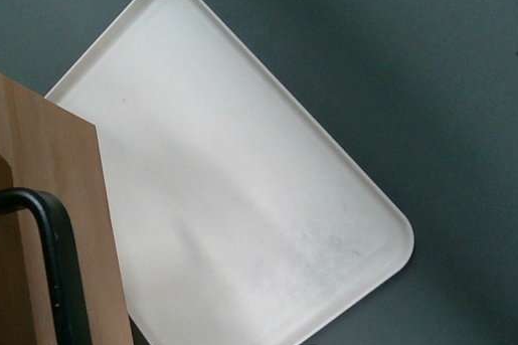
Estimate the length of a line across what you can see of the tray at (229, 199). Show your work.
Actual size ≈ 38.7 cm
Edge pixels: (73, 65), (319, 330)
Apparent size = √((319 - 73)² + (330 - 65)²) = 362 px
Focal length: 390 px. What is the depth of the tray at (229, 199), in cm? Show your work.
Depth = focal length × actual size / apparent size = 390 × 38.7 / 362 = 41.7 cm
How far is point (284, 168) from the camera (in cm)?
37.5
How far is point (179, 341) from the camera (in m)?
0.400
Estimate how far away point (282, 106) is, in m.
0.376
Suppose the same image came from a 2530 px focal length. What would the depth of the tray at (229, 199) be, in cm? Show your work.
Depth = focal length × actual size / apparent size = 2530 × 38.7 / 362 = 270.5 cm
